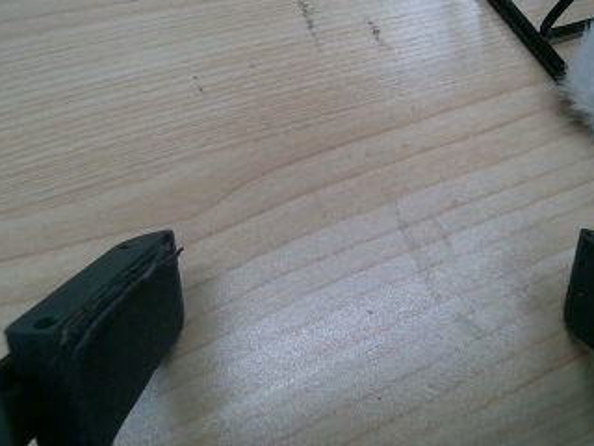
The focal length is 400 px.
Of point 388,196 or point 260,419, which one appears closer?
point 260,419

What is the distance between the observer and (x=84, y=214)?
0.404ft

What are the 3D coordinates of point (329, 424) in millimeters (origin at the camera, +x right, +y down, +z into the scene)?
(8, 47, 93)

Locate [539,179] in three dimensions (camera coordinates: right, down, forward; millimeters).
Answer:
(72, -13, 114)

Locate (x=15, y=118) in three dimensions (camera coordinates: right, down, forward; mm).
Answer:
(-92, -35, 140)

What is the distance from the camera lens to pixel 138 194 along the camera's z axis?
0.124 metres

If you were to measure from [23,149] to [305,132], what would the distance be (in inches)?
3.53

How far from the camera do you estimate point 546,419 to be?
0.290 ft

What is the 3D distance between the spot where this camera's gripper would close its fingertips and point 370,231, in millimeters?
6

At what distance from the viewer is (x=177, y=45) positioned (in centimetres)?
14.8

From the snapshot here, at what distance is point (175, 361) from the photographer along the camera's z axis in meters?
0.103

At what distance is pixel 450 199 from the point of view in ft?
0.373

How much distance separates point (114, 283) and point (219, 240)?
46mm

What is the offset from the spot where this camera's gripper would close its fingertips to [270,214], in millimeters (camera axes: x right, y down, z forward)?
(-26, -10, 5)

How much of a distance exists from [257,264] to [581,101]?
10.7cm

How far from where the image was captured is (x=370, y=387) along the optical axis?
0.314 feet

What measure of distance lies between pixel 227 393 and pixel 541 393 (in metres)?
0.075

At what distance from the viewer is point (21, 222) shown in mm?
124

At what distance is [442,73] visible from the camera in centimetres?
13.3

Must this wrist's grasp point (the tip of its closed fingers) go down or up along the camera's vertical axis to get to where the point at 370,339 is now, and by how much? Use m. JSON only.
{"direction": "down", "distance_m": 0.022}

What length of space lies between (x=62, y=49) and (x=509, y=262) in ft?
0.545

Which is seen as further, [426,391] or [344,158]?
[344,158]

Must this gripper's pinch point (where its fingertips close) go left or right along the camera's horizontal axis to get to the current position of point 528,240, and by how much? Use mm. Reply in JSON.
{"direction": "right", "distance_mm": 45}

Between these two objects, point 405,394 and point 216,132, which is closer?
point 405,394

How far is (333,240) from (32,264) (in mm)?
84
